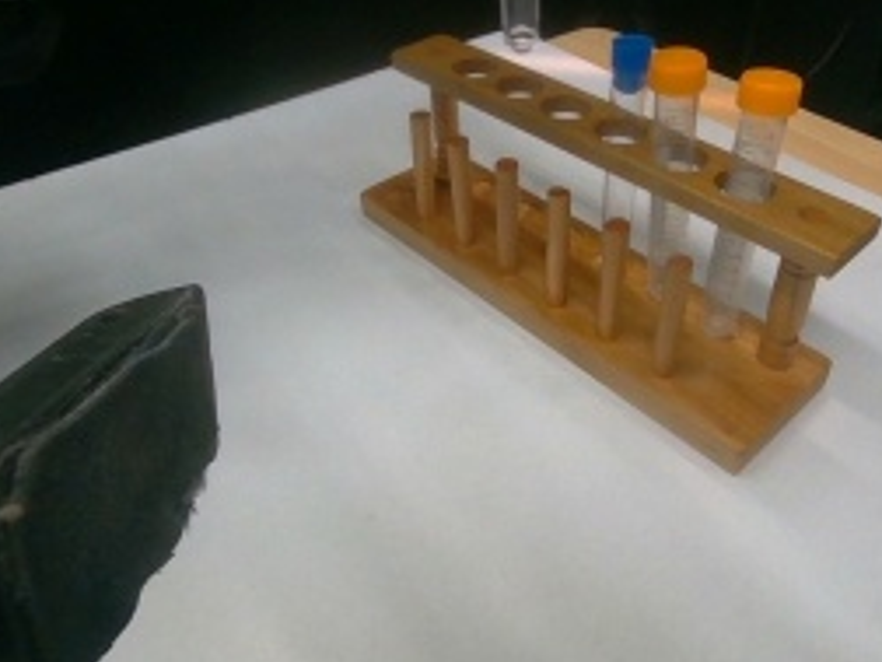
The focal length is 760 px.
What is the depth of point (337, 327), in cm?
35.4
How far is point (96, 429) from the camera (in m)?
0.066
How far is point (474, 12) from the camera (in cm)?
141.1
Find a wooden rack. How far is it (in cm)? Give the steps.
Position in the image: (558, 271)
Edge pixels: (555, 344), (648, 125)
Size in pixels = √((648 - 555)² + (344 - 125)²) = 238 px
Physical size ≈ 10.1 cm
Depth = focal length · physical size / size in pixels = 760 · 10.1 / 238 = 32.3 cm
